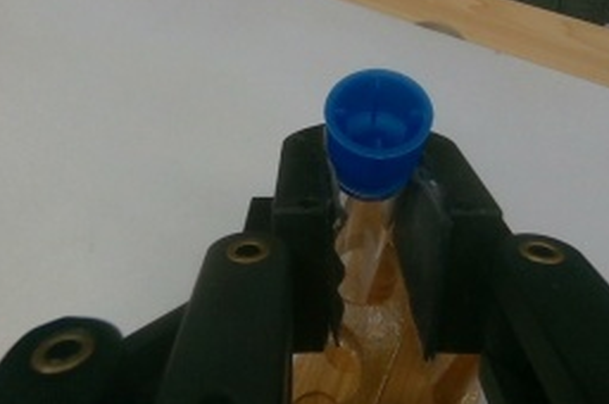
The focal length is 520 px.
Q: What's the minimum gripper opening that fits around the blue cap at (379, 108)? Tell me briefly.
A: Best guess: 0.016 m.
